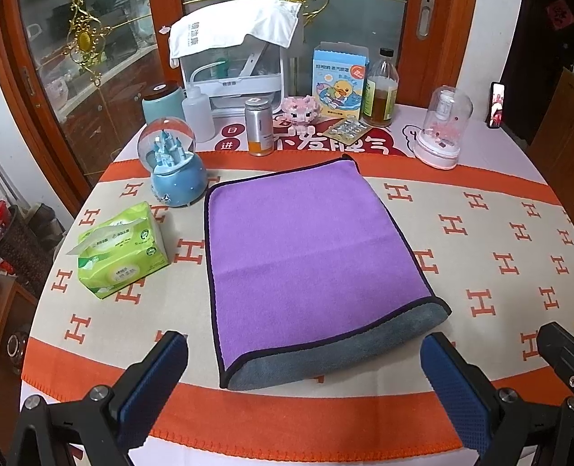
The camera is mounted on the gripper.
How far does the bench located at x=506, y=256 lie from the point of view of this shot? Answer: 37.9 centimetres
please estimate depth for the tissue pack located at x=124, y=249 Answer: 33.9 centimetres
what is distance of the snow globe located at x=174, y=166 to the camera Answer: 42.0 centimetres
